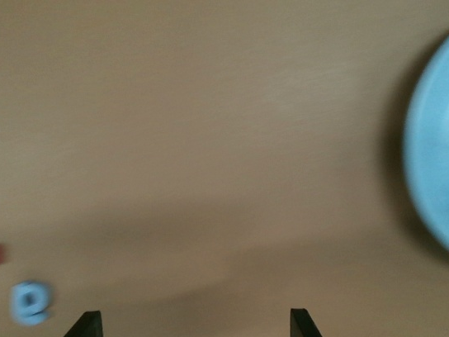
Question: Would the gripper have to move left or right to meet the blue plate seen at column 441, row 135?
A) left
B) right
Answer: B

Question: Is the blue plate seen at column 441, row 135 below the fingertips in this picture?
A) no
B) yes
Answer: A

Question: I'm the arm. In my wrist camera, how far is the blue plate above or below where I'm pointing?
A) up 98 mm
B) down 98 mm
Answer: A

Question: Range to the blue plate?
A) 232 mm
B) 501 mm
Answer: A

